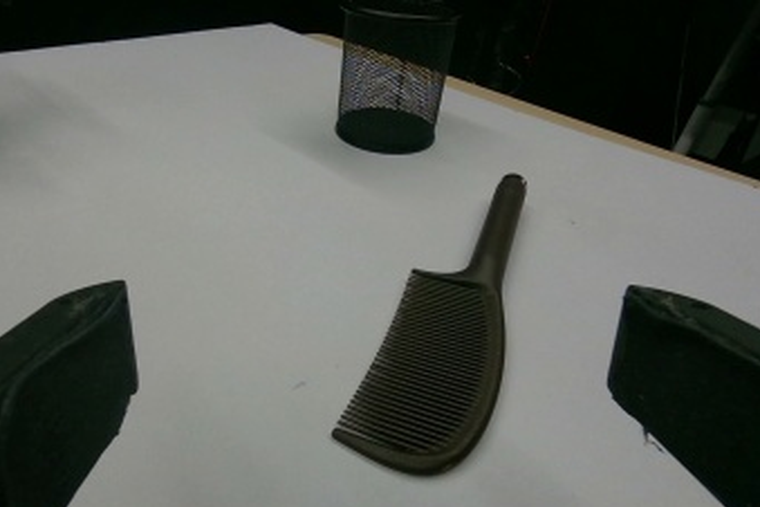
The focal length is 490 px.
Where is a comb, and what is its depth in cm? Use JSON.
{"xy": [418, 416], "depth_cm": 18.6}
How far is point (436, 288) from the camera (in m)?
0.243
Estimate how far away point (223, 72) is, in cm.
50.8
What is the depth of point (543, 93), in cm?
178.1
